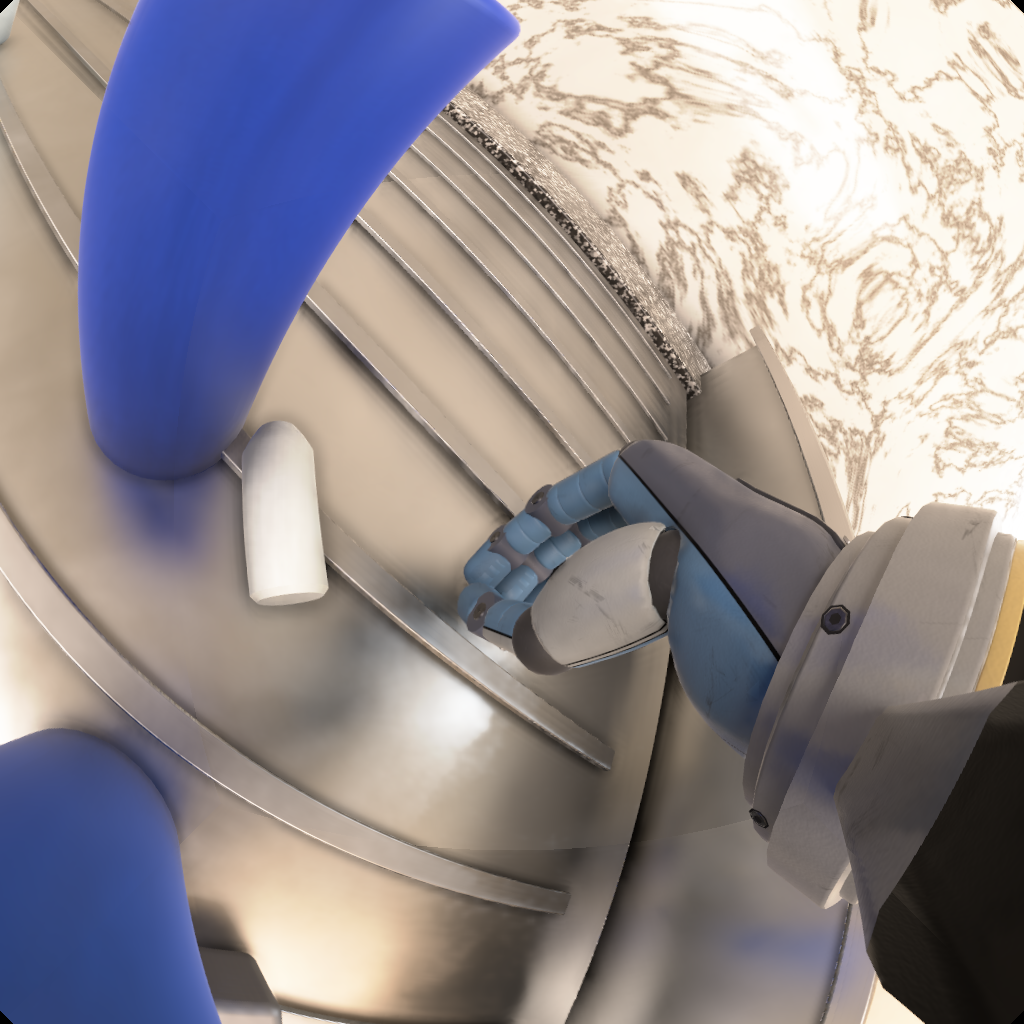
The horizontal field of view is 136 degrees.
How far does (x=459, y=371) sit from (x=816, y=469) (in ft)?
0.903

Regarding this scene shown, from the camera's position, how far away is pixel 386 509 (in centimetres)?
16.0

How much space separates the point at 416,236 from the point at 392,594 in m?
0.232

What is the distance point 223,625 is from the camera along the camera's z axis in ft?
0.340

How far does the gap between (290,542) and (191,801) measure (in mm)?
82

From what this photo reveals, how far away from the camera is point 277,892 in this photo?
0.078 metres

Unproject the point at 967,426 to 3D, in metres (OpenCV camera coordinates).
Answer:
(0.968, -0.182, 0.532)

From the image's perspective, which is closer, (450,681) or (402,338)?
(450,681)

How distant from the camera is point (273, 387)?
140 mm

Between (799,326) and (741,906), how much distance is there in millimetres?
821

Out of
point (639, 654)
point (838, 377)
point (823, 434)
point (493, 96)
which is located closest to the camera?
point (639, 654)

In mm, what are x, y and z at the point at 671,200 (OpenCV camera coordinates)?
(266, -520, 554)

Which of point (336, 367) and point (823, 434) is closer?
point (336, 367)

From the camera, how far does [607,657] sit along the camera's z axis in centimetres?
9.0

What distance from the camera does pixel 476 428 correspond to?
0.214 meters

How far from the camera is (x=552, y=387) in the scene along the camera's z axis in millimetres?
285

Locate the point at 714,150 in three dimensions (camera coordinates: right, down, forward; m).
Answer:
(0.326, -0.583, 0.466)

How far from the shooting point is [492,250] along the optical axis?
1.001 feet

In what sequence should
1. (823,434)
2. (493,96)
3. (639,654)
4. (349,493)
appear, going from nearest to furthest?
(349,493) < (639,654) < (493,96) < (823,434)

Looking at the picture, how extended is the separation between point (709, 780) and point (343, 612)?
0.216 m

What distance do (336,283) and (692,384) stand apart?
1.687 feet

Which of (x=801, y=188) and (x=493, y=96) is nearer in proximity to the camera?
(x=801, y=188)

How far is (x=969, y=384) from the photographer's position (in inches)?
19.06
